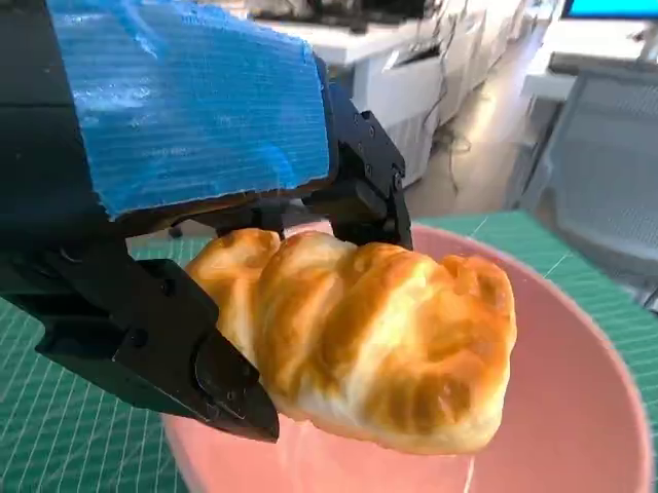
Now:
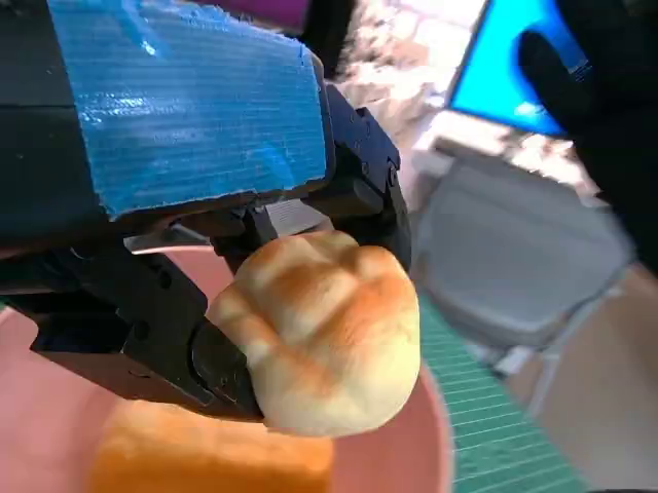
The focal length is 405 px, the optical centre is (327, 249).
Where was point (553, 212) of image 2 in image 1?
out of view
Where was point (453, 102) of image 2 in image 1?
[570, 9]
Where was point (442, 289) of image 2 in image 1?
[575, 226]
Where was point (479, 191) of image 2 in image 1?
[614, 107]
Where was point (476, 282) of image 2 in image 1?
[618, 214]
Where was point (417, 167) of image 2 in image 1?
[532, 94]
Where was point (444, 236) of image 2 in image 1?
[573, 167]
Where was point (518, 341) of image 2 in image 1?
out of view
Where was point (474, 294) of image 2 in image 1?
[616, 227]
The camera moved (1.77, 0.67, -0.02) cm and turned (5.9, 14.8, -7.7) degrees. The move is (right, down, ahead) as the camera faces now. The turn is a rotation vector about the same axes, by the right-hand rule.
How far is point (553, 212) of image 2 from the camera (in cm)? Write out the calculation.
In image 1: out of view, so can't triangulate
Depth by eye ≈ 88.6 cm
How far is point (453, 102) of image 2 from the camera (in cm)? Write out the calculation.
In image 1: (570, 9)
Lens distortion: small
Without the rotation = (570, 9) rotated by (-5.9, -14.8, 7.7) degrees = (459, 107)
Disparity in x = 459 − 453 = 6 px, too small to triangulate
Depth by eye ≈ 111.1 cm
